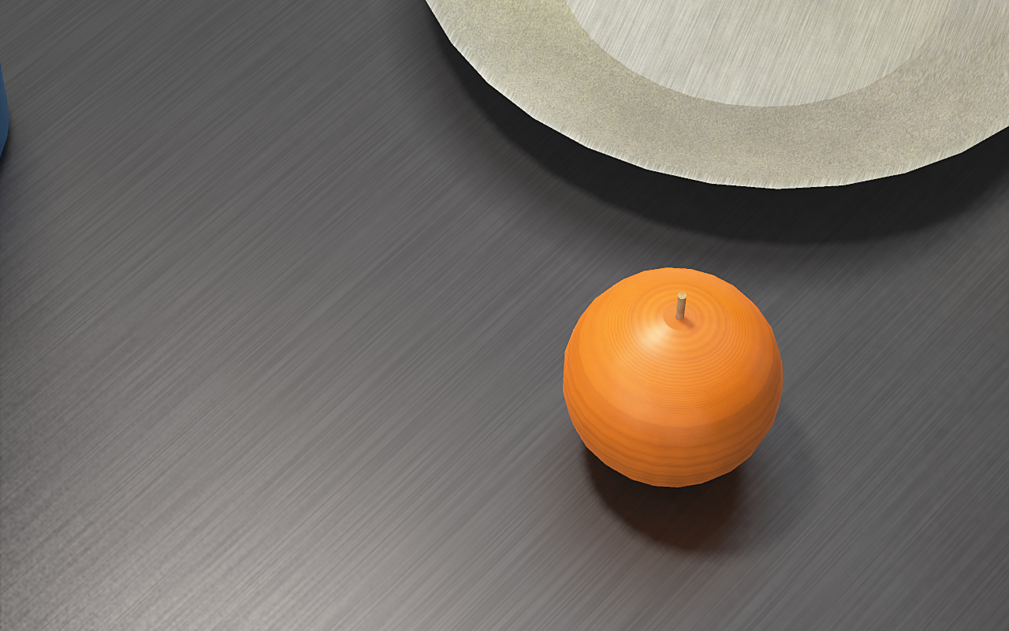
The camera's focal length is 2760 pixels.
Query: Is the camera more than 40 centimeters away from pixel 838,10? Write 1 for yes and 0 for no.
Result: 1
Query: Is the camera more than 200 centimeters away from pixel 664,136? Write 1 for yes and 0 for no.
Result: 0
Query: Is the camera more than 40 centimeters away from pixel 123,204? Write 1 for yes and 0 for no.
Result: 1
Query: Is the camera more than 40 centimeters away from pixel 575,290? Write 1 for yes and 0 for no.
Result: 1
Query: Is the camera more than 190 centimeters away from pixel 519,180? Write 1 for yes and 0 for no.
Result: 0
